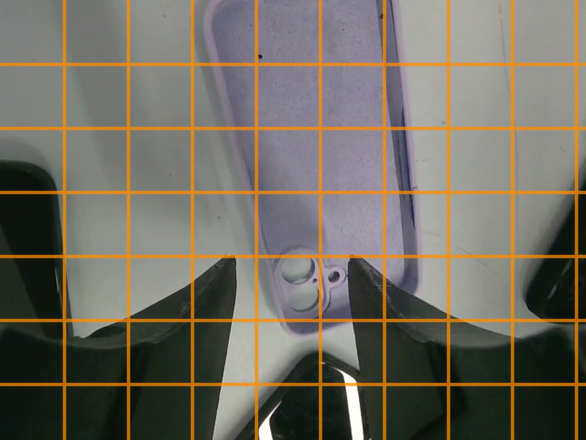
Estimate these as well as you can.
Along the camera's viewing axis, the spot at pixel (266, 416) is nineteen centimetres out.
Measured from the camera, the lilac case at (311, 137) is fifteen centimetres away.
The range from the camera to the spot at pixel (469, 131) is seventeen centimetres.
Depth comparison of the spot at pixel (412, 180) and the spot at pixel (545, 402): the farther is the spot at pixel (412, 180).
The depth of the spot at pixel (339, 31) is fourteen centimetres.
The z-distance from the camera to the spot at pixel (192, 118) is fourteen centimetres.
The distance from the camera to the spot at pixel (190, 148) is fifteen centimetres.
